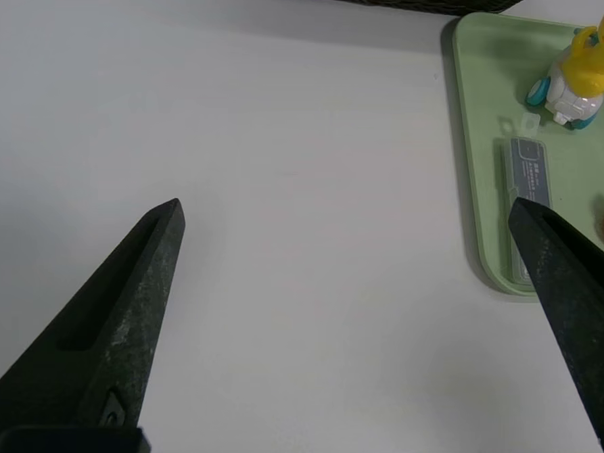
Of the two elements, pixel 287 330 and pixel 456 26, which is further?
pixel 456 26

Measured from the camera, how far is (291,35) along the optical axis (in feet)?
1.251

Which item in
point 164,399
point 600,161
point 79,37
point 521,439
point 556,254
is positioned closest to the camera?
point 556,254

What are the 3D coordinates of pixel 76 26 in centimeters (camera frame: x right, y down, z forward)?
(-18.3, -16.3, 35.4)

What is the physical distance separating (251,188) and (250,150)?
3.2cm

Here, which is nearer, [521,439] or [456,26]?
[521,439]

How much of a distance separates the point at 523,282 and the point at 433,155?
12.3 centimetres

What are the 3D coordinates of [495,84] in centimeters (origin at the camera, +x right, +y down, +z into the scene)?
(17.9, -13.1, 39.7)

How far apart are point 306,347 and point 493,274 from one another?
5.99 inches

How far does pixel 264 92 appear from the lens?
1.181 feet

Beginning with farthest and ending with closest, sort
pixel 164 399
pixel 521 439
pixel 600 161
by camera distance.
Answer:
pixel 600 161
pixel 521 439
pixel 164 399

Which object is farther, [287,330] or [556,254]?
[287,330]

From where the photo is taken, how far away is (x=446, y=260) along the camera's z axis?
0.339m

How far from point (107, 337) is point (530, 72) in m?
0.449

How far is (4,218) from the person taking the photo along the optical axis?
11.86 inches

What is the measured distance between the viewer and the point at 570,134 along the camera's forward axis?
393 mm

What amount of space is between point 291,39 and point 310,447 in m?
0.323

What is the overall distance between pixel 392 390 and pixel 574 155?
0.269 meters

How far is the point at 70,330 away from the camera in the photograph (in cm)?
7.9

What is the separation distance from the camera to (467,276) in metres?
0.338

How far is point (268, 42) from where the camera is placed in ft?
1.232

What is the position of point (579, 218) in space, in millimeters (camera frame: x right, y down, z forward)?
(239, -7, 368)

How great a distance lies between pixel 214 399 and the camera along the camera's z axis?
0.287m
